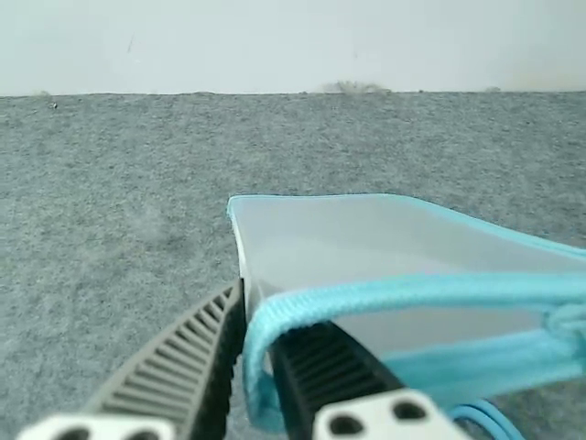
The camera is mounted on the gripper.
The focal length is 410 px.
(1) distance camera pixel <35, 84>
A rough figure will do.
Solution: 44 cm
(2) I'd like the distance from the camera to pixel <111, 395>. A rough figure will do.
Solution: 8 cm
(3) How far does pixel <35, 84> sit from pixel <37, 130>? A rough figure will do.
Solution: 8 cm
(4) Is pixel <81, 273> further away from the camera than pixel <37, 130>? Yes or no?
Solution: no
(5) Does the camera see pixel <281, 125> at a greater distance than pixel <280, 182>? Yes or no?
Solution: yes
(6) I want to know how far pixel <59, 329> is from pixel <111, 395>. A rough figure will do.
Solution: 19 cm
